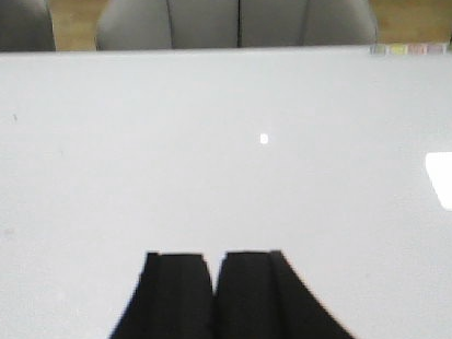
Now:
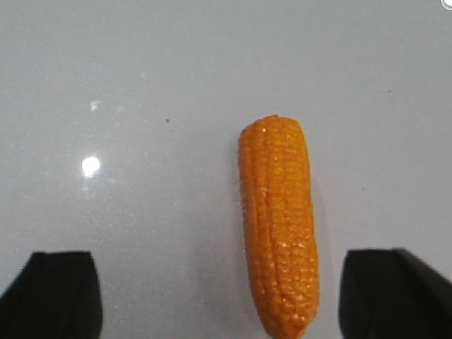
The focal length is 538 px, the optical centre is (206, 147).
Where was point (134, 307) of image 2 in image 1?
out of view
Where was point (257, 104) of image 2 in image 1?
hidden
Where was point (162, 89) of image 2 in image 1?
hidden
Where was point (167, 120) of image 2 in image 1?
hidden
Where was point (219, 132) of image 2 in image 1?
hidden
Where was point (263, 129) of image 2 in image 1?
hidden
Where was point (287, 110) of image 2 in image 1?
hidden
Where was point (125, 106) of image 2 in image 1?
hidden
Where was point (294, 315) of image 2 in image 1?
out of view
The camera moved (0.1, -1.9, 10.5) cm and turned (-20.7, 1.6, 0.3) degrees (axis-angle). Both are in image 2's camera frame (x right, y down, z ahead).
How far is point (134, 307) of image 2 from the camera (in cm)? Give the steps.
Match in image 1: out of view, so can't triangulate
Depth by eye ≈ 31.6 cm
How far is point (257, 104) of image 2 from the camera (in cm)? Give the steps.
Match in image 1: hidden, so can't triangulate
Depth by eye ≈ 39.1 cm
